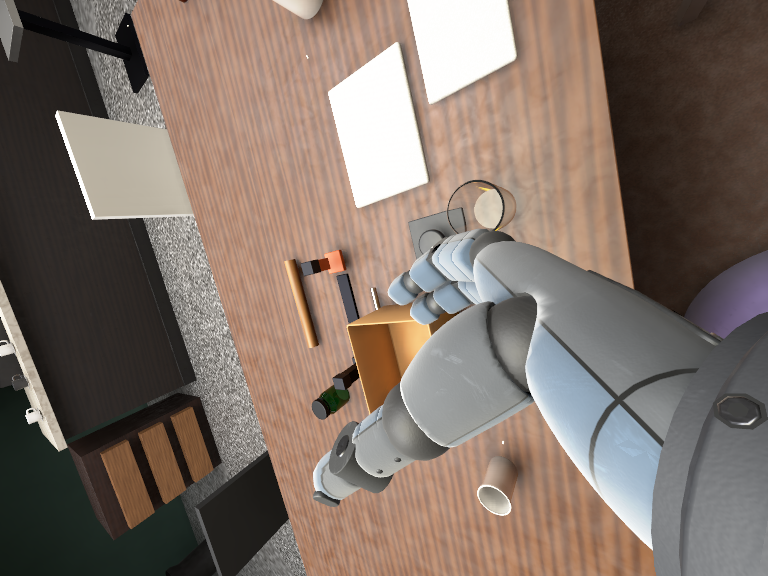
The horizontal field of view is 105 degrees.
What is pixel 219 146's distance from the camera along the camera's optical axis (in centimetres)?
78.8

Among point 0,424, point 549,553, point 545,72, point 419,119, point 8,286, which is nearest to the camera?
point 545,72

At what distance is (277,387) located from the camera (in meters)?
0.910

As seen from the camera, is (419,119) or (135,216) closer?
(419,119)

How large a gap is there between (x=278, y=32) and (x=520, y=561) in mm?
1146

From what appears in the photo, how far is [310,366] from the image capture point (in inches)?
31.32

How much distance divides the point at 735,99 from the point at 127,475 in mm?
4259

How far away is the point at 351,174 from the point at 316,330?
1.264 feet

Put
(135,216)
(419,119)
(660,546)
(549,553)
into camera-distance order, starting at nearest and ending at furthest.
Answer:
(660,546) → (419,119) → (549,553) → (135,216)

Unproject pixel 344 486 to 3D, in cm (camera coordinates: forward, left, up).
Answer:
(10.1, 1.3, -6.8)

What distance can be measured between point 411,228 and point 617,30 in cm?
95.6

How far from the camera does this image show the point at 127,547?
4.033 metres

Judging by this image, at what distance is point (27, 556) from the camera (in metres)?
3.365

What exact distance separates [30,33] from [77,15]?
1.429 feet

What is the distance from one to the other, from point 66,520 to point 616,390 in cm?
600.2

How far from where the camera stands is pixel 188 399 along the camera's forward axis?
324.3 centimetres

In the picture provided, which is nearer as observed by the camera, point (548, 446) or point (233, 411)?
point (548, 446)

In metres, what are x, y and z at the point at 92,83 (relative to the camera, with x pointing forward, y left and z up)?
(2.779, 2.719, 1.907)

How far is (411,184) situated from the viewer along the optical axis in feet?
1.658

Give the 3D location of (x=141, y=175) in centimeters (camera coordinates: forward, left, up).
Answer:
(129.6, 105.5, 49.0)

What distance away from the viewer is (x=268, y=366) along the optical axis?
91.0 centimetres

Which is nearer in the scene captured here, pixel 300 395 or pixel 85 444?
pixel 300 395

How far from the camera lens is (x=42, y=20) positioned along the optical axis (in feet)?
6.304
